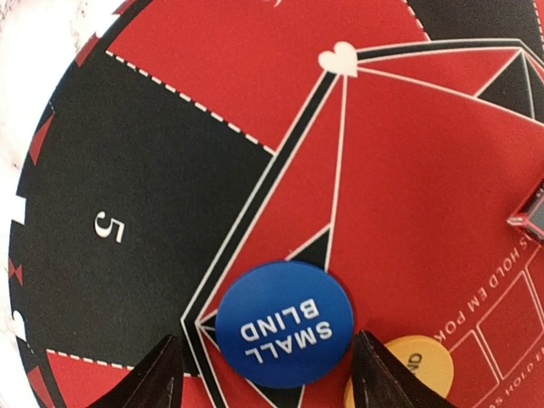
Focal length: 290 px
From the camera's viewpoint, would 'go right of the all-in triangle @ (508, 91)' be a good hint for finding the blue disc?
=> no
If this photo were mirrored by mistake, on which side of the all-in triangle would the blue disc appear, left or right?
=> right
